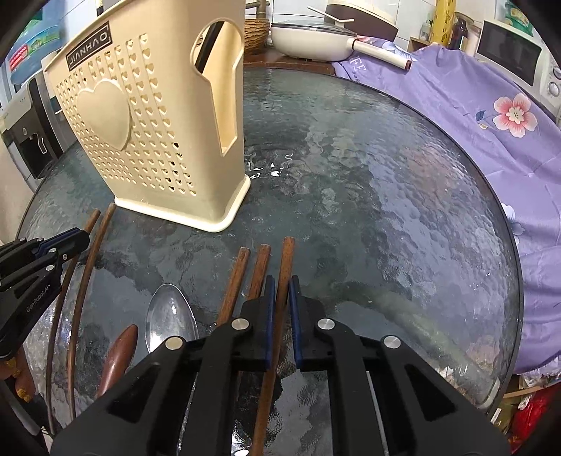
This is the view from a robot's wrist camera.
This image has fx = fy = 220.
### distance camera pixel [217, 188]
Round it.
About 0.13m

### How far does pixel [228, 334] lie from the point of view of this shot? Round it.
About 0.07m

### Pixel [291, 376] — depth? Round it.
About 0.10m

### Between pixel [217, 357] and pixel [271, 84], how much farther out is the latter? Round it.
About 0.30m

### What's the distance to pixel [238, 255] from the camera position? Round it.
About 0.15m

